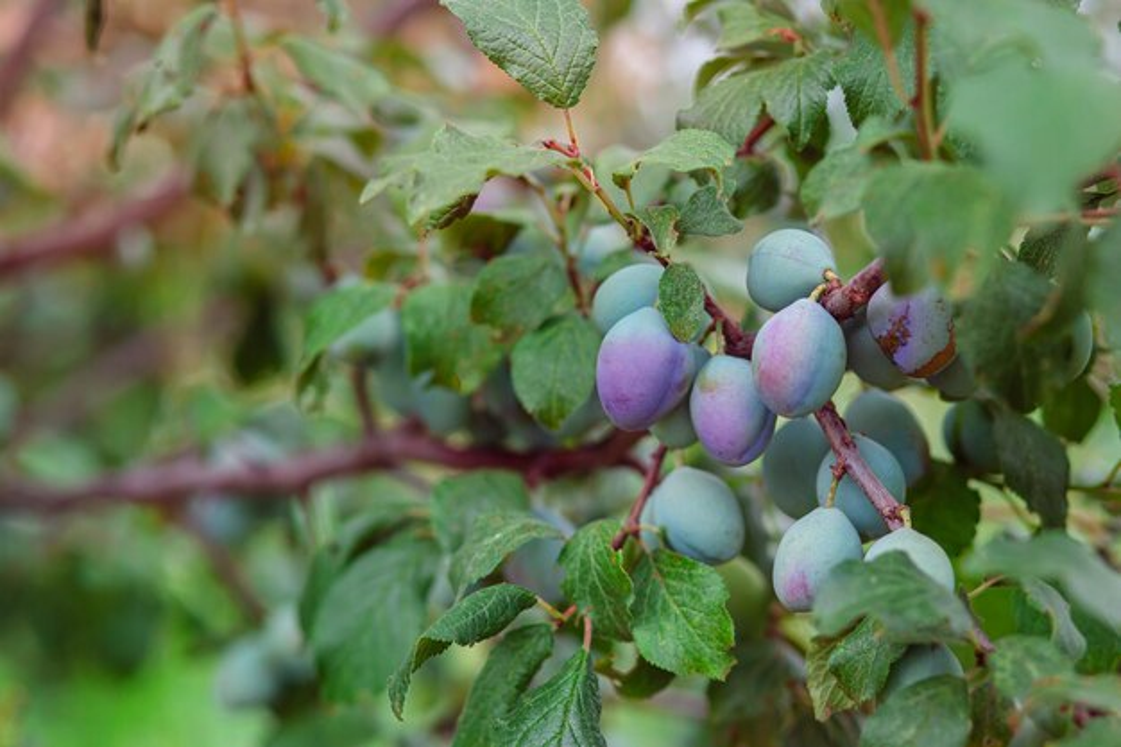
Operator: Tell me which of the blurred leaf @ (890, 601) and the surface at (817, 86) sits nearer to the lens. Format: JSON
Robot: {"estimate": "blurred leaf @ (890, 601)"}
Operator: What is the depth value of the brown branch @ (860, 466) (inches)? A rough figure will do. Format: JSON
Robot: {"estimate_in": 22}
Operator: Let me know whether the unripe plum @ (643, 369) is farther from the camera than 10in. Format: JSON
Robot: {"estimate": true}
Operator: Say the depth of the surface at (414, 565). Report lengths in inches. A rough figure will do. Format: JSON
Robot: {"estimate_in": 29}
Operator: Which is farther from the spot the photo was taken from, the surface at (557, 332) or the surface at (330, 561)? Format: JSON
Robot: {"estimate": "surface at (330, 561)"}
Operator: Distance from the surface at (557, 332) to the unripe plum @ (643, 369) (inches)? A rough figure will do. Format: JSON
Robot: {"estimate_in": 3}
